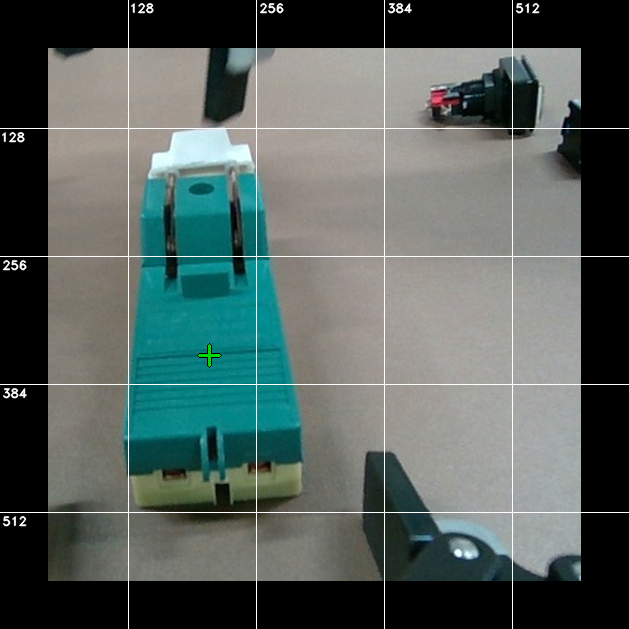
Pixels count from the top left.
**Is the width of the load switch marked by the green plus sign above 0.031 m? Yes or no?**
Yes

